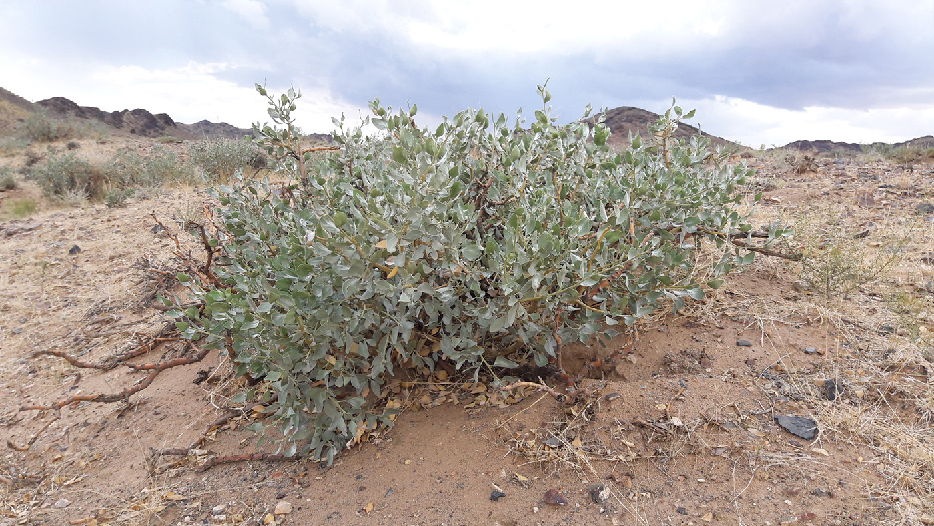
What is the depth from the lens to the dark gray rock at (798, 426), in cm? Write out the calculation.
Edge pixels: (775, 415), (816, 433)
True size across the view: about 18.4 cm
Size in the image = sqrt((816 - 775)^2 + (433 - 415)^2) = 45 px
Focal length: about 520 px
Distance from the camera = focal length * true size / size in the image = 520 * 18.4 / 45 = 212.6 cm
